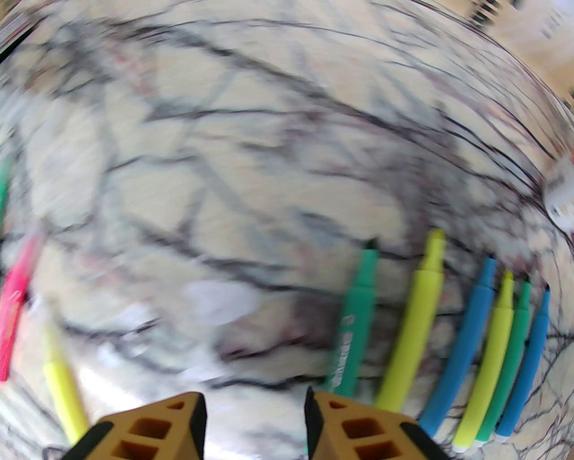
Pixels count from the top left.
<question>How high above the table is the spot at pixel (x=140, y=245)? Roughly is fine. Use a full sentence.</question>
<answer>The spot at pixel (x=140, y=245) is 0 cm above the table.</answer>
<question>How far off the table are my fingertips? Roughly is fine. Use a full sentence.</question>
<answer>The tool tip's height over the table is 6 cm.</answer>
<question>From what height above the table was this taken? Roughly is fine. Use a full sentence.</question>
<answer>The camera is 15 cm above the table.</answer>
